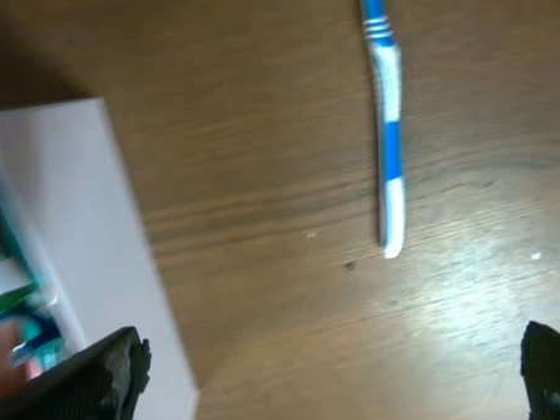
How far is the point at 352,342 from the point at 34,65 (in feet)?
0.771

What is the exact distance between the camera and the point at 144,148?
215 millimetres

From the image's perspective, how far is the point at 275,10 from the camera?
196 millimetres

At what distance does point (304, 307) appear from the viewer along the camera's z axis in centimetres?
25.1

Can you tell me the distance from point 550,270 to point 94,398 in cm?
27.8

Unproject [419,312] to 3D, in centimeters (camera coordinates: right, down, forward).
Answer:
(9.2, 6.8, 25.7)

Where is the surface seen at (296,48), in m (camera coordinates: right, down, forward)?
(0.009, -0.081, 0.202)

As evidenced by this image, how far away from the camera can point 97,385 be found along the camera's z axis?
7.4 cm

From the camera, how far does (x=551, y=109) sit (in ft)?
0.710

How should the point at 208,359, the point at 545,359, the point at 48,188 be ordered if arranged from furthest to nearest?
the point at 208,359 > the point at 48,188 > the point at 545,359

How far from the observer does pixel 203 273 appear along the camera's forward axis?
24.0 cm

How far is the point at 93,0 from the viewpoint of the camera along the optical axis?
0.631 feet

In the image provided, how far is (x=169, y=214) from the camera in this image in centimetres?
22.8

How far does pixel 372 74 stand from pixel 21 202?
0.164 m

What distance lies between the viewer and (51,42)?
0.198m

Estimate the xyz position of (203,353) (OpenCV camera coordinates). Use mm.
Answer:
(-47, 90, 259)

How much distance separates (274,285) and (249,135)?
0.091m

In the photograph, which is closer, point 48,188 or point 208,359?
point 48,188

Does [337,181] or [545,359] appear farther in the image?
[337,181]

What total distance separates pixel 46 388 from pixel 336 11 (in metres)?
0.193

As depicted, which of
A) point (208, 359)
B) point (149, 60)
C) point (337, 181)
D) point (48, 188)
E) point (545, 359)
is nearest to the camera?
point (545, 359)

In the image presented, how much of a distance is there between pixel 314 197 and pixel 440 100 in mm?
88
